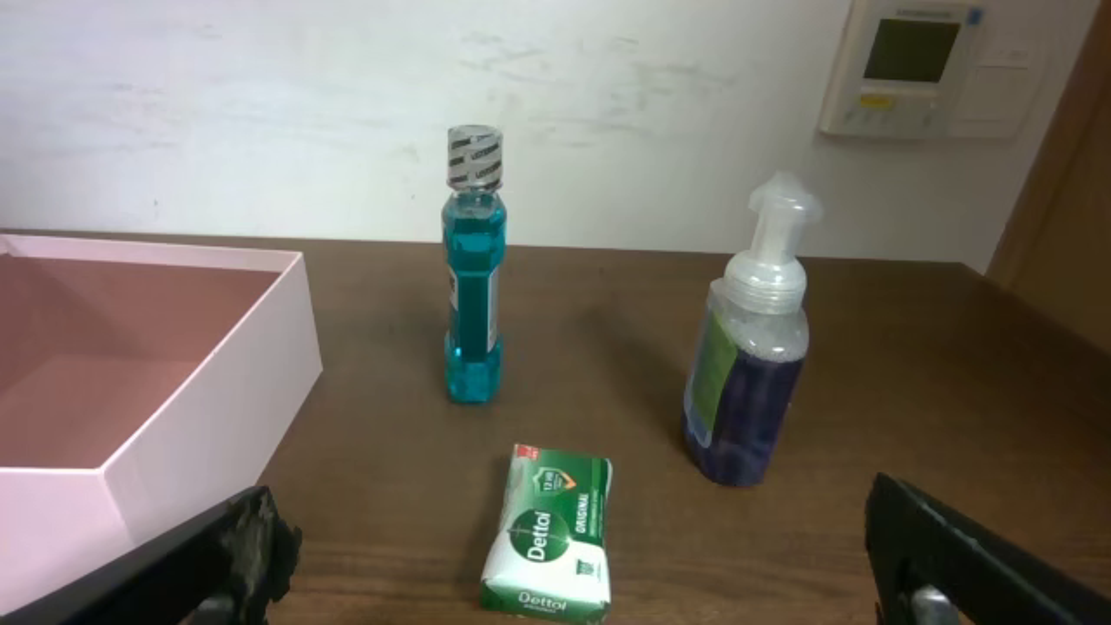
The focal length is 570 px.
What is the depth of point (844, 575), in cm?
28.6
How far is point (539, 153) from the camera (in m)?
0.582
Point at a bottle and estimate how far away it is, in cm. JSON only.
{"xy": [754, 341], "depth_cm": 29.5}
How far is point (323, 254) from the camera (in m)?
0.579
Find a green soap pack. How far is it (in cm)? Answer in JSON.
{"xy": [545, 573], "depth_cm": 24.3}
